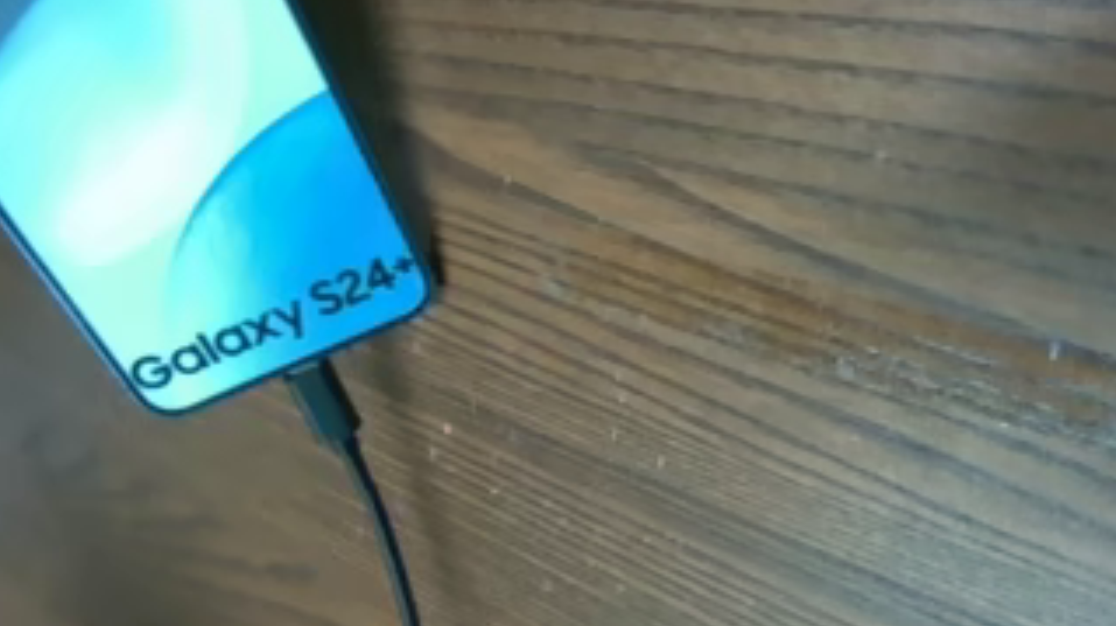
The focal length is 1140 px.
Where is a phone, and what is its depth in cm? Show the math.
Position in the image: (120, 92)
Edges: (1, 223), (317, 57)
Size in the image = sqrt((317 - 1)^2 + (223 - 57)^2) = 357 px
Physical size: about 7.5 cm
Distance from the camera = focal length * physical size / size in the image = 1140 * 7.5 / 357 = 23.9 cm
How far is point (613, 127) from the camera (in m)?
0.223
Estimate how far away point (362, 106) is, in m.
0.259
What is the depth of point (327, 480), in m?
0.335
